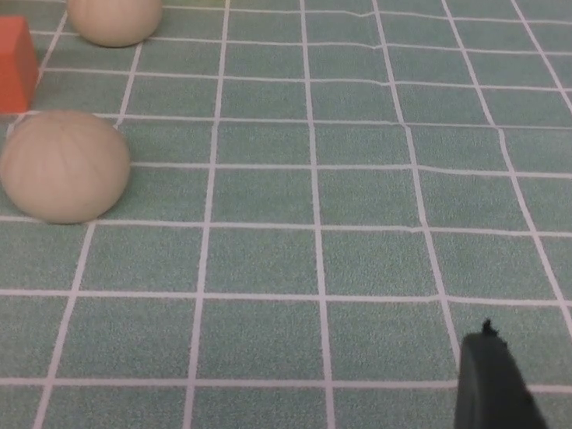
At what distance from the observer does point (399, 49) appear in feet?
1.361

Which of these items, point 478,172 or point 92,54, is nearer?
point 478,172

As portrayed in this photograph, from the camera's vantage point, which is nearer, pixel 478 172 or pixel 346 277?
pixel 346 277

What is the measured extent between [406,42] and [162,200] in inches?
7.66

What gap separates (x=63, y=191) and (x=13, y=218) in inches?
1.36

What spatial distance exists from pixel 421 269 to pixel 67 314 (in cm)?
13.9

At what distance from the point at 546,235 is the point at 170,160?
0.171 metres

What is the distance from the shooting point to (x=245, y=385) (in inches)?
9.53

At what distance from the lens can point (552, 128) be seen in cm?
36.4

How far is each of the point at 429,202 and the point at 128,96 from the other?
0.165m

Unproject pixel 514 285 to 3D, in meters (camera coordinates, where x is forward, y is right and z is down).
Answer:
(0.283, 0.091, 0.028)

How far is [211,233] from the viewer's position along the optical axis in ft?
0.968

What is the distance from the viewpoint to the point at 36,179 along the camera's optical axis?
0.904ft

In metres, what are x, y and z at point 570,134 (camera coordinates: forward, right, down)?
(0.361, 0.145, -0.041)

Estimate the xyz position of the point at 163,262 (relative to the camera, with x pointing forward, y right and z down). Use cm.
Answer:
(28.2, -4.9, 1.9)

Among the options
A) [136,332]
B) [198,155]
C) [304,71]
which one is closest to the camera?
[136,332]

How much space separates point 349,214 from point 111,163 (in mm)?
103

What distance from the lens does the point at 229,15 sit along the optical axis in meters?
0.435

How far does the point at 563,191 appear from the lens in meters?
0.327

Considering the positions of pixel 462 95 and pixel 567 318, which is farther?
pixel 462 95

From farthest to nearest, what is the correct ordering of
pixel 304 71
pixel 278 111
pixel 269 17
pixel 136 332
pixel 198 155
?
pixel 269 17
pixel 304 71
pixel 278 111
pixel 198 155
pixel 136 332

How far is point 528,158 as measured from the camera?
34.5 cm

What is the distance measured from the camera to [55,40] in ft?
1.320
